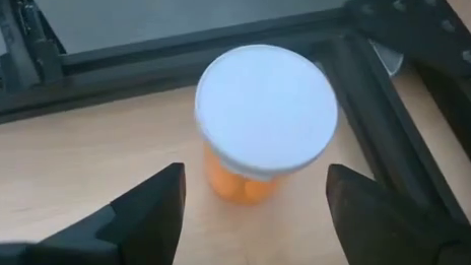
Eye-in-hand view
width of the bottle? The bottle is roughly 44 millimeters across.
camera to the black frame rails distance pls In this image, the depth of the black frame rails is roughly 154 millimeters.
